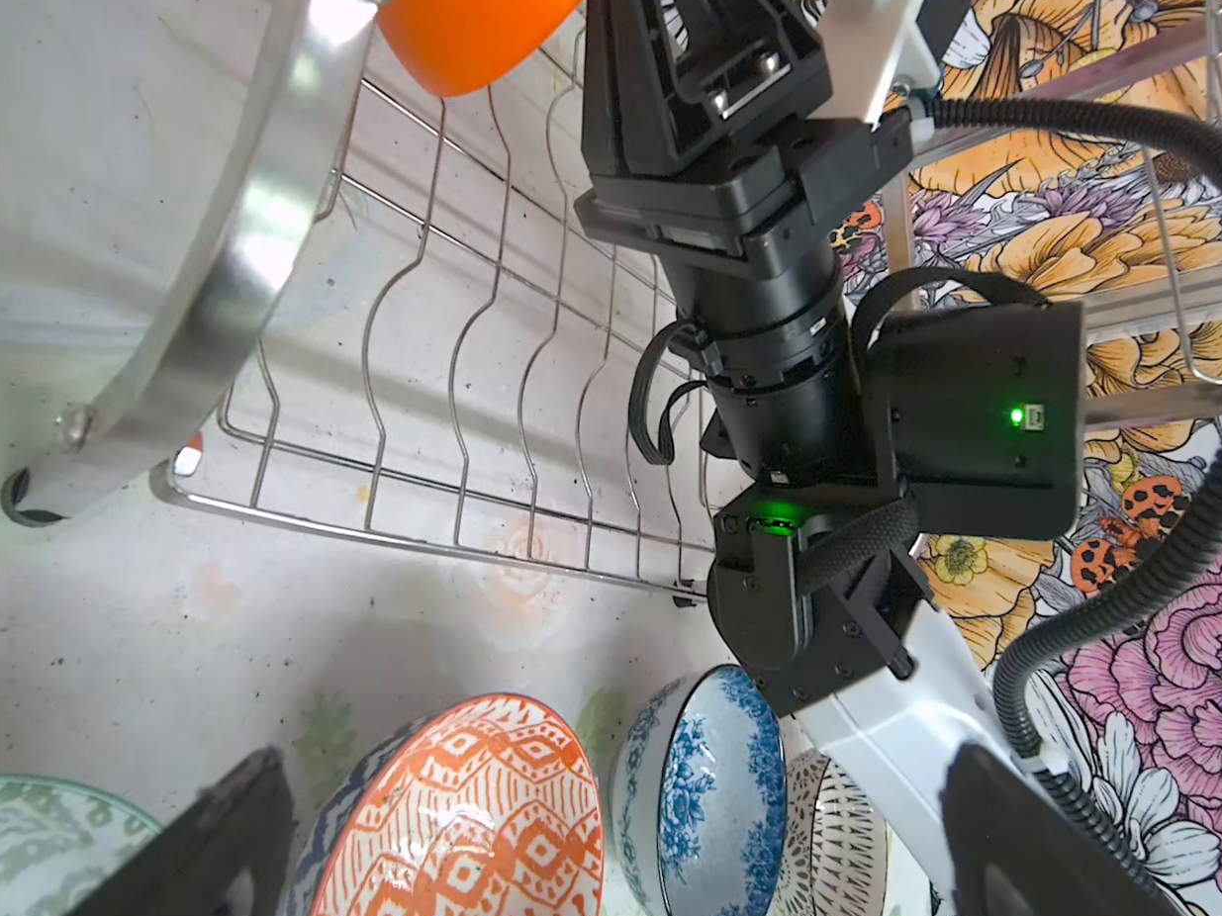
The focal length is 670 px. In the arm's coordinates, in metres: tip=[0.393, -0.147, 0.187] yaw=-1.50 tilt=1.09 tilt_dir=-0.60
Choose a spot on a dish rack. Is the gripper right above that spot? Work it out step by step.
Dish rack: at (250, 250)
Spot straight below the gripper: (169, 714)
Offset right in the picture: about -0.047 m, after correcting for the viewing angle (in raw pixels, the point is right of the landing spot)
Offset up in the picture: about 0.073 m
Picture right, in the arm's axes = (cos(yaw), sin(yaw)) = (cos(-1.50), sin(-1.50)) = (0.071, -0.997)
Picture up, in the arm's axes = (-sin(yaw), cos(yaw)) = (0.997, 0.071)
Move = offset right * picture right + offset up * picture up = -0.047 * (0.071, -0.997) + 0.073 * (0.997, 0.071) = (0.069, 0.052) m
Target = tip + move = (0.393, -0.147) + (0.069, 0.052) = (0.462, -0.095) m
Distance to move = sqrt(0.069^2 + 0.052^2) = 0.086 m
Lined up (within 0.02 m)? 0.086 >= 0.02, so no
